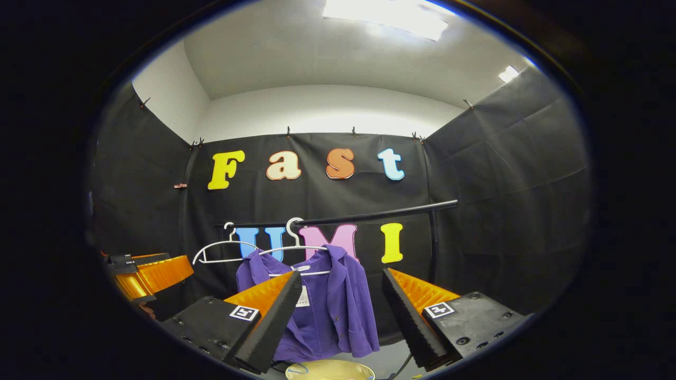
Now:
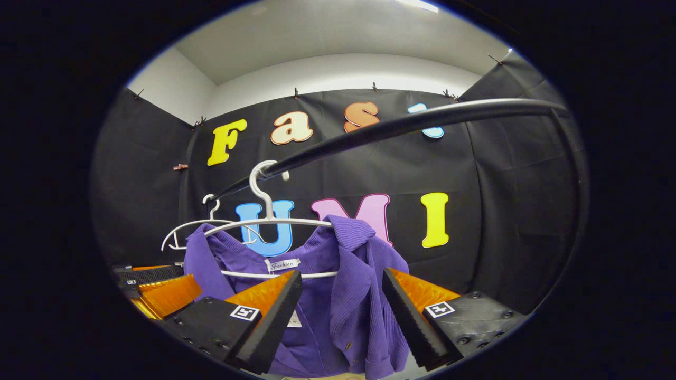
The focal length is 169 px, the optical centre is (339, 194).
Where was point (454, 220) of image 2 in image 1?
[407, 243]
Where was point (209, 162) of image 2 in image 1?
[209, 186]
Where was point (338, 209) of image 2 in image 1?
[319, 234]
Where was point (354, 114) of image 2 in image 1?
[334, 159]
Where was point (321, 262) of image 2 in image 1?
[321, 266]
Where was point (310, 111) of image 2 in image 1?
[299, 151]
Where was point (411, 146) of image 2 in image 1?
[376, 187]
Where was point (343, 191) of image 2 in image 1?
[322, 221]
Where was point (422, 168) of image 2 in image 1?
[383, 204]
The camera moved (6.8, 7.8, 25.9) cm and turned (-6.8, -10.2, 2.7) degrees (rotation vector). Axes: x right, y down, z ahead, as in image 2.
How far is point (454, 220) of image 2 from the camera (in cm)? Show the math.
In image 1: (407, 243)
Lens distortion: too large to triangulate
Depth by eye ≈ 67.7 cm
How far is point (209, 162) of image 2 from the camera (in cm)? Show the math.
In image 1: (209, 186)
Lens distortion: too large to triangulate
Depth by eye ≈ 78.8 cm
